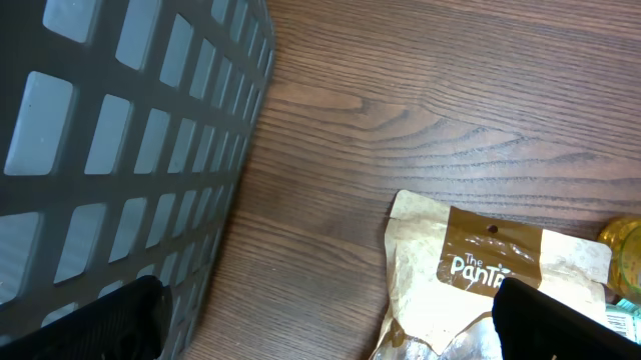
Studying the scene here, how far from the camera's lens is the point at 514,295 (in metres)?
0.085

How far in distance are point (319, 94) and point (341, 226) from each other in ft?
0.382

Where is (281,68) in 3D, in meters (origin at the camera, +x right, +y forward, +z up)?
(-0.035, 0.290, 0.101)

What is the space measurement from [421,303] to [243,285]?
0.156 m

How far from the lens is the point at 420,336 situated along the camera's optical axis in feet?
0.779

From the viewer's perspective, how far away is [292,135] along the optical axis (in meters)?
0.288

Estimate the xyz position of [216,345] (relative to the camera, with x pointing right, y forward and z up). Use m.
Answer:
(-0.098, 0.302, -0.154)

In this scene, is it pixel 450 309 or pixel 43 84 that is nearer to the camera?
pixel 43 84

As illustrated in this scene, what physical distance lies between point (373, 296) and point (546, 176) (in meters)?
0.171

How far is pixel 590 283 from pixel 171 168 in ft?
0.941

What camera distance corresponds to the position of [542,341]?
0.242 feet

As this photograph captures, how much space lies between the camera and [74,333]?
0.206 ft

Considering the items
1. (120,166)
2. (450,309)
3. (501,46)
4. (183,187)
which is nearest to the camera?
(120,166)

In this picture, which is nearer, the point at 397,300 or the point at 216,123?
the point at 216,123

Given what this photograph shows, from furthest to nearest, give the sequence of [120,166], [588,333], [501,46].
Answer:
[501,46] → [120,166] → [588,333]

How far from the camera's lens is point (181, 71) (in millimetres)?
147

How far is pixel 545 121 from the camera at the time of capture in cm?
25.6

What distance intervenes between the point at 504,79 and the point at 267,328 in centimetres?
29.4

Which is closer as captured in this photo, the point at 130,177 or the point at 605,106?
the point at 130,177

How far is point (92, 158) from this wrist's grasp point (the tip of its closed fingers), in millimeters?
97

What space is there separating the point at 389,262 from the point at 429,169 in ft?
0.274

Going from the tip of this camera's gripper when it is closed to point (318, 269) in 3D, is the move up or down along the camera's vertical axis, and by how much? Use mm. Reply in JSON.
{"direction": "down", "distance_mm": 44}

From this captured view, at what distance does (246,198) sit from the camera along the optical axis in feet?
0.970

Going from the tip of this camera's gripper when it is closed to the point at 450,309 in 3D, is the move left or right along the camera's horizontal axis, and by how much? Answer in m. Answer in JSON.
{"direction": "right", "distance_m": 0.094}

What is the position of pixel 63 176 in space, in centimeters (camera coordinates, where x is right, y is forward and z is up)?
(-8.9, 11.0, 0.2)

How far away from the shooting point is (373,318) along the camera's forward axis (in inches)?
10.97

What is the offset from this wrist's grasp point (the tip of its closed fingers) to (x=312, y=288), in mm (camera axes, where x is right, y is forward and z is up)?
(-7, 191, -61)
